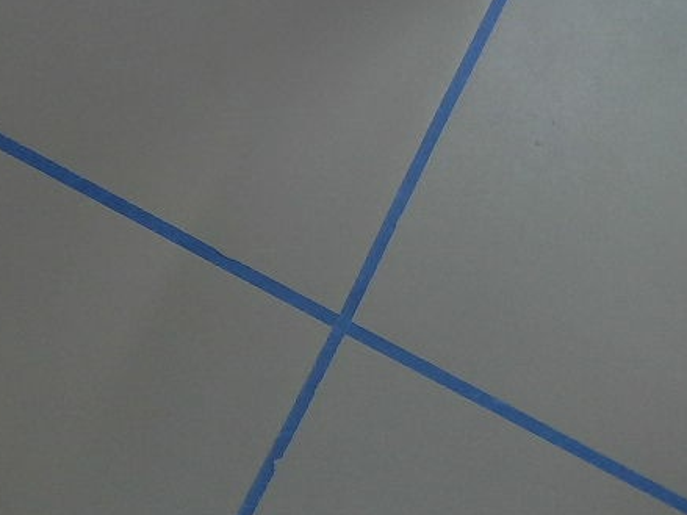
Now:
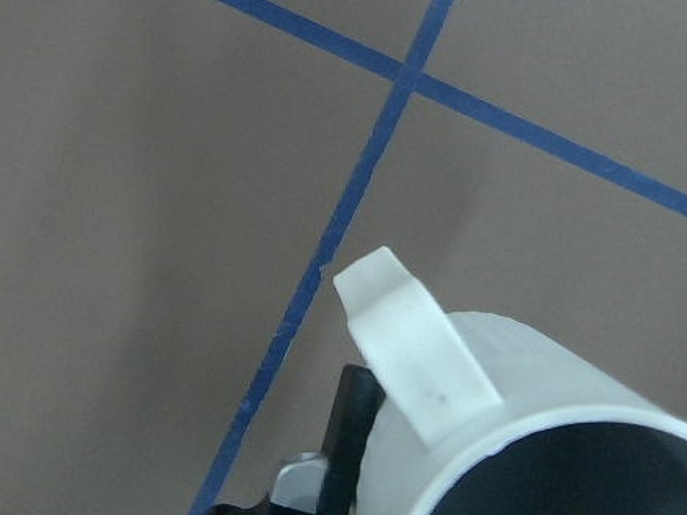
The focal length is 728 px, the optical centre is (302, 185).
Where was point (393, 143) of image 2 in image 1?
[329, 370]
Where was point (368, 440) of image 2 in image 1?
out of view
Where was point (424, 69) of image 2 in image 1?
[353, 320]
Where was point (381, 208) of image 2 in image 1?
[318, 417]
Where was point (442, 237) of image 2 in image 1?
[361, 440]
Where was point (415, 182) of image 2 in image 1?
[343, 399]
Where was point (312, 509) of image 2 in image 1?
out of view
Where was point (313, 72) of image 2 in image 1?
[276, 317]
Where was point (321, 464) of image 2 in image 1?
out of view
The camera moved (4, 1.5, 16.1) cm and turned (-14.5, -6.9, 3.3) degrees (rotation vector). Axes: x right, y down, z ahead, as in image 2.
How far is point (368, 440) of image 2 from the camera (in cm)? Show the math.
Same point in image 1: out of view, so can't triangulate
Estimated depth ≈ 19.6 cm
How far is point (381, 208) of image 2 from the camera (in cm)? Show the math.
Same point in image 1: (318, 417)
Lens distortion: small
Corrected for the turn = (318, 417) rotated by (14.5, 6.9, -3.3) degrees = (412, 223)
Parallax in x = 412 - 381 = 31 px
Pixels from centre = 412 - 302 = 110 px
Depth = (focal length * move right - pixels from centre * move ahead) / parallax = (728 * 4 - 110 * 16.1) / 31 = (2912 - 1771) / 31 = 1141 / 31 = 36.8 cm
